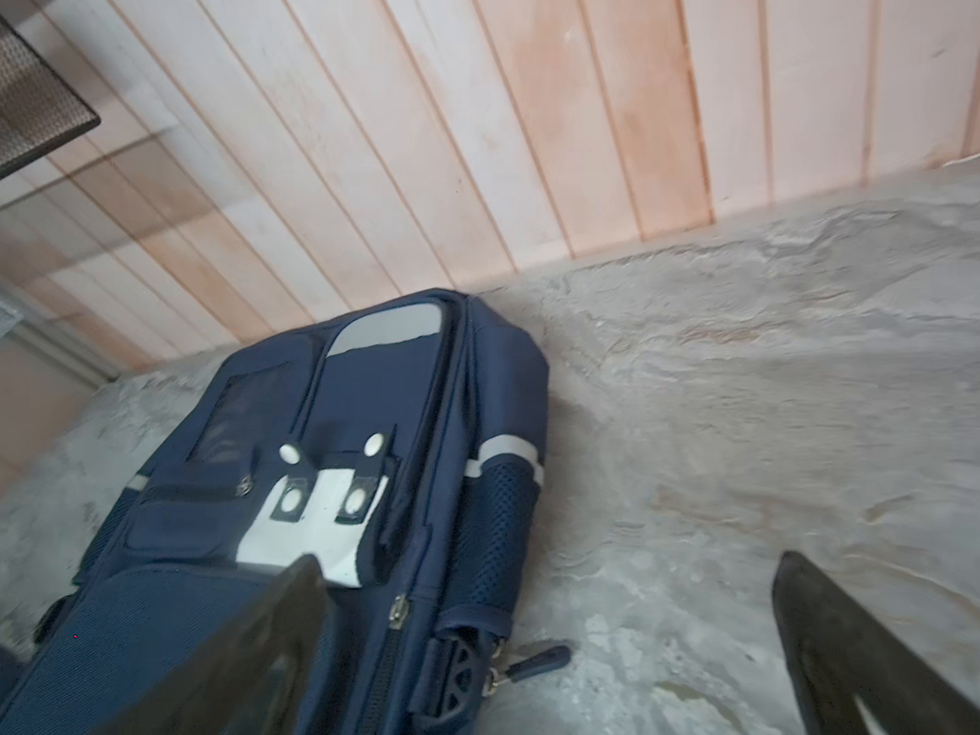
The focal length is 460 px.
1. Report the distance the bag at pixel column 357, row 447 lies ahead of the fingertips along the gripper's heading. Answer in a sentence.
That'd be 176 mm.
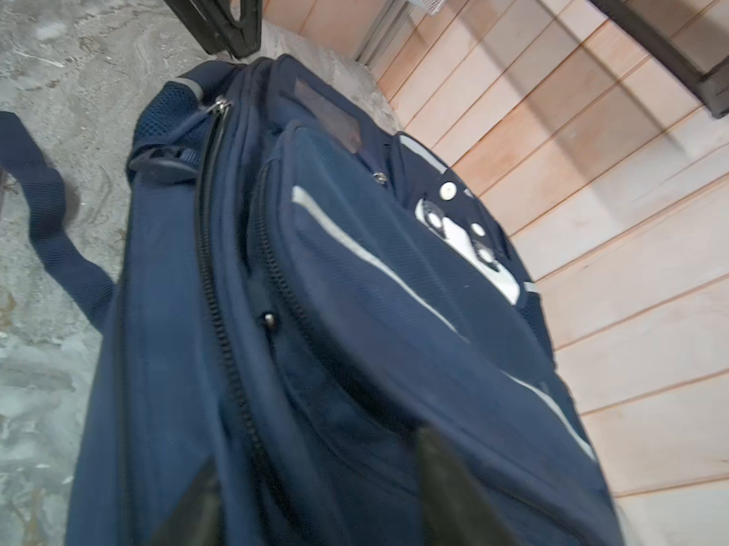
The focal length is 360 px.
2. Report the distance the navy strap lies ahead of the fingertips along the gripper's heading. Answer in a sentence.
That'd be 113 mm.
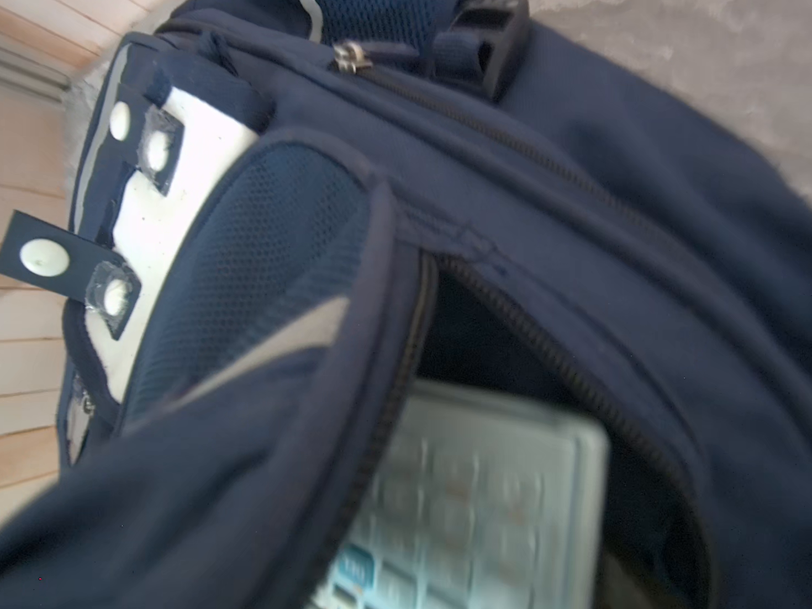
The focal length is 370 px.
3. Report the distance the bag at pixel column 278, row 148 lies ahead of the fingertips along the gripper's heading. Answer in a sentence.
That'd be 51 mm.
